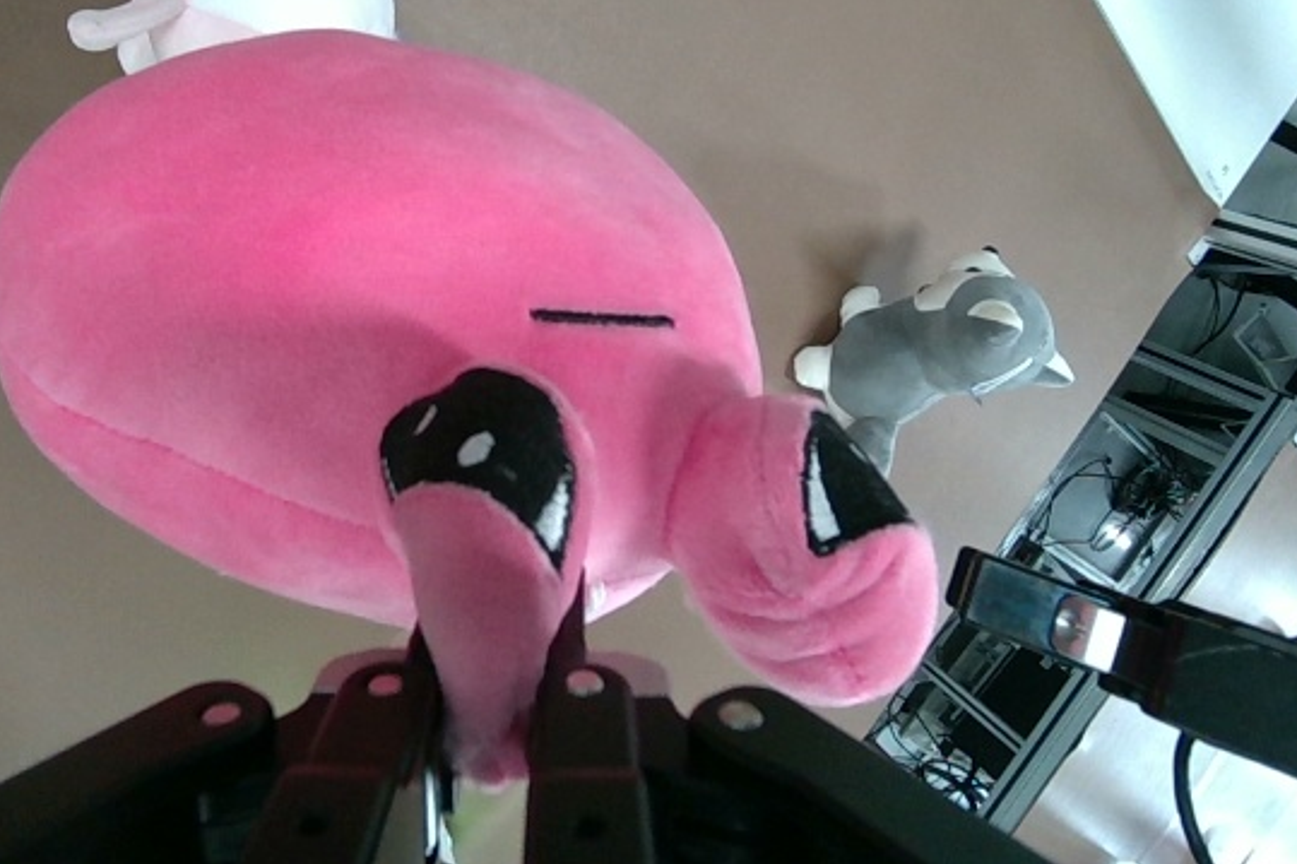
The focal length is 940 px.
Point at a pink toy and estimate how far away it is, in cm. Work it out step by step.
Location: (352, 306)
Endpoints: (79, 104), (873, 694)
Size in pixels = sqrt((873 - 79)^2 + (694 - 104)^2) = 989 px
Real size: about 17.5 cm
Depth = focal length * real size / size in pixels = 940 * 17.5 / 989 = 16.6 cm
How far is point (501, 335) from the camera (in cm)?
16.7
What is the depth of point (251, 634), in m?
0.664
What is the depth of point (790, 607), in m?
0.154
